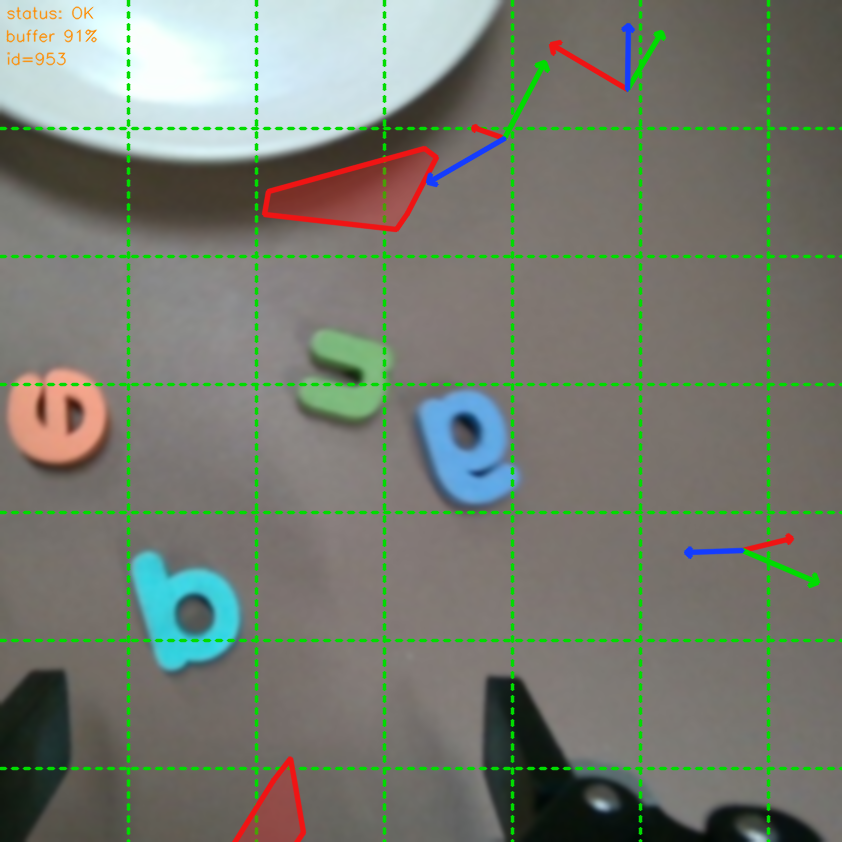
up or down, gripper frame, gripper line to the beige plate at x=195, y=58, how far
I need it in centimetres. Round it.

Up 17 cm.

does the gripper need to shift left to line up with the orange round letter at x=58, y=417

Yes.

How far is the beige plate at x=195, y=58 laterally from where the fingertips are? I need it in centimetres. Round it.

Left 3 cm.

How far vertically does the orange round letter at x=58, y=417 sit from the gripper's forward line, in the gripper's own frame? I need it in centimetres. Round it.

Up 6 cm.

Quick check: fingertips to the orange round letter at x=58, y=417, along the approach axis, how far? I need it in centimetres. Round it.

4 cm.

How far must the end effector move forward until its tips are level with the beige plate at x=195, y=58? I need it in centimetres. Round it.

7 cm.

